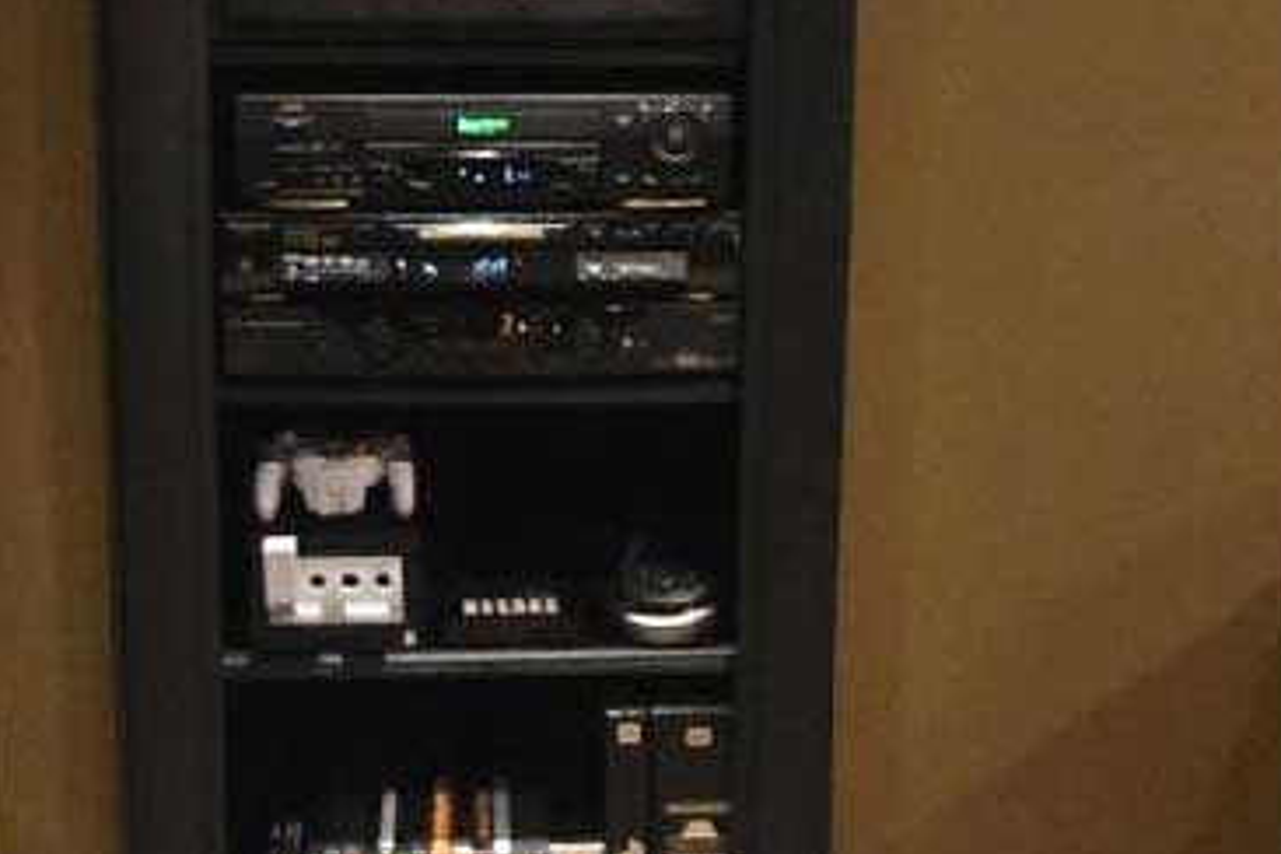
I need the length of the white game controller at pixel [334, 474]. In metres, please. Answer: 0.13
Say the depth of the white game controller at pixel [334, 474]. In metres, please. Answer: 2.44
